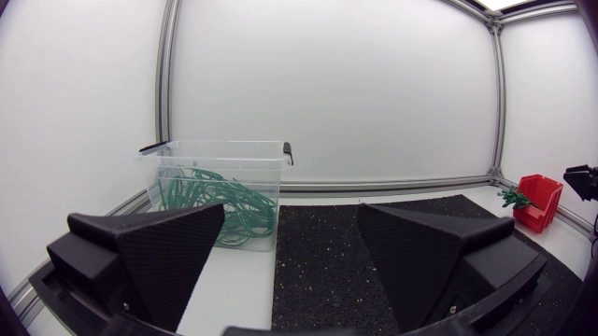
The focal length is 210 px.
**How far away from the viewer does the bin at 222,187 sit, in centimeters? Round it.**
31

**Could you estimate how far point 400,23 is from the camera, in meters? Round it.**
0.55

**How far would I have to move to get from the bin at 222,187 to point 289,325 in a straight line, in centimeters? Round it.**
22

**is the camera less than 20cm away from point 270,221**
no

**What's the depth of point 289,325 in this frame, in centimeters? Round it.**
18

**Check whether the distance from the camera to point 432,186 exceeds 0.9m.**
no

